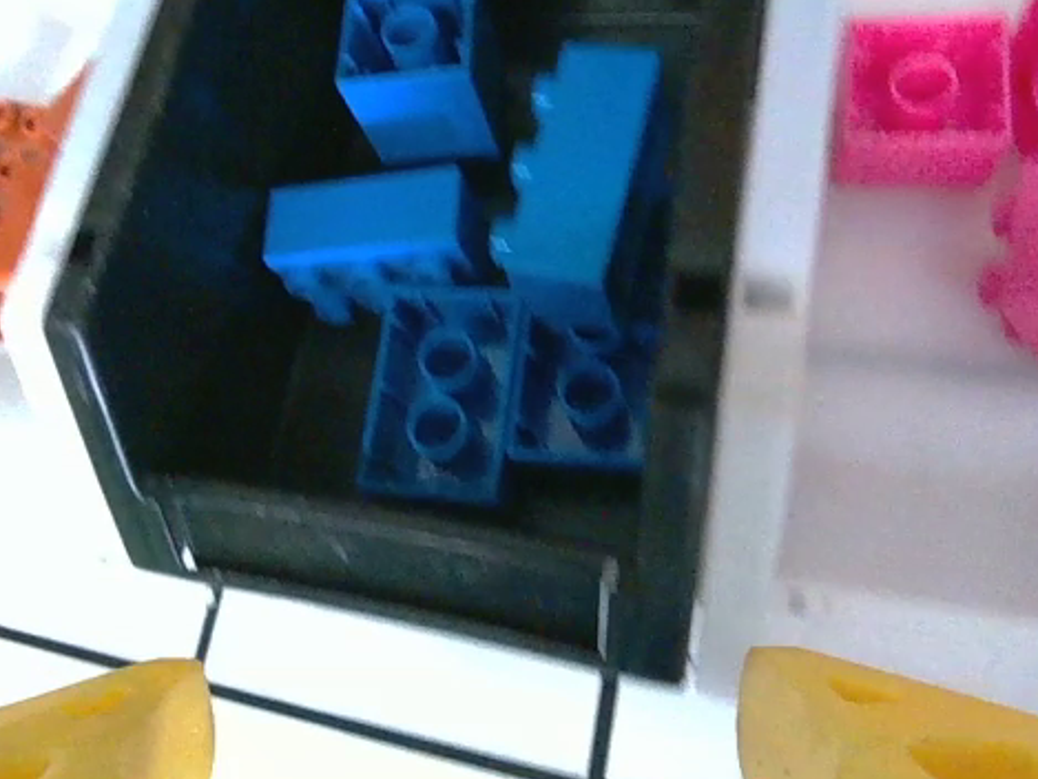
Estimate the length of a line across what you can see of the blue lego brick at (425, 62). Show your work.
True span: about 3.9 cm
Edge pixels: (338, 69), (497, 57)
Span in the image = sqrt((497 - 338)^2 + (69 - 57)^2) = 159 px
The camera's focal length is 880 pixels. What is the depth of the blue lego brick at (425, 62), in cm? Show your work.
Depth = focal length * true span / span in the image = 880 * 3.9 / 159 = 21.6 cm
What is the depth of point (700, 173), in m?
0.13
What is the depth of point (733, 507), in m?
0.13
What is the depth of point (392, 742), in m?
0.20
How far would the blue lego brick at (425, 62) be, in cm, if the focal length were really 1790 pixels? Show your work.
Depth = focal length * true span / span in the image = 1790 * 3.9 / 159 = 43.9 cm
